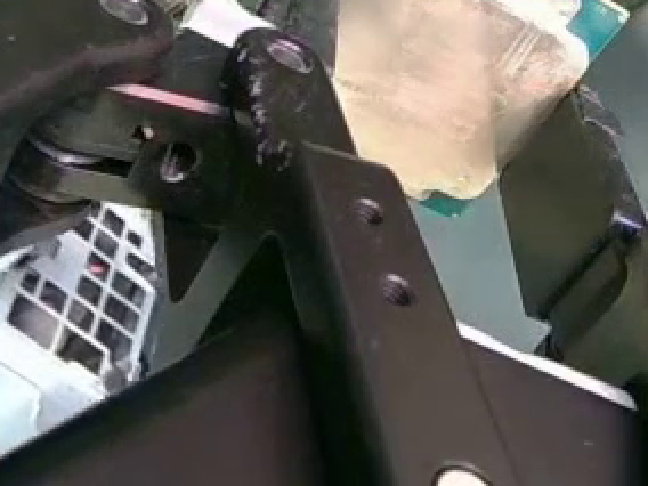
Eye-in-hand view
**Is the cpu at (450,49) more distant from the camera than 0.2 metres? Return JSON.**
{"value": false}

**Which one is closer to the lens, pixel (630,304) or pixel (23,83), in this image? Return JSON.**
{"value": "pixel (23,83)"}

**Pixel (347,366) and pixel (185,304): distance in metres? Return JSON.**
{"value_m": 0.038}

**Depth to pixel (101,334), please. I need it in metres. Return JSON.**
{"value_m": 0.355}

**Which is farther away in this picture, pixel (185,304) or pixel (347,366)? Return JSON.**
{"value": "pixel (185,304)"}

